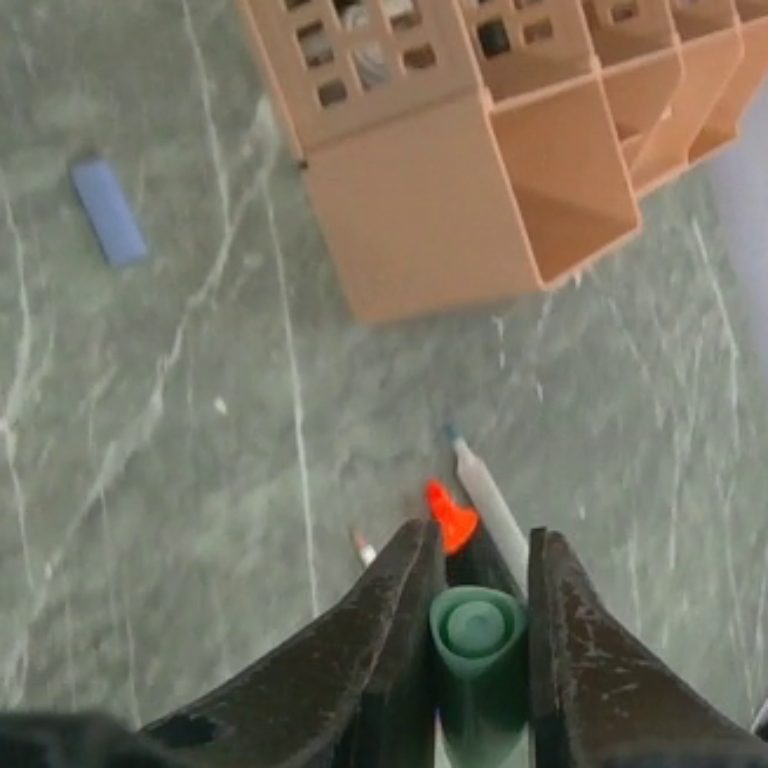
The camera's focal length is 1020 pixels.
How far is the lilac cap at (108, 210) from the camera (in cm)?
29.3
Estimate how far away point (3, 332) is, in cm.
28.3
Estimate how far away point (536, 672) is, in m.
0.09
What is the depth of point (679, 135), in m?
0.54
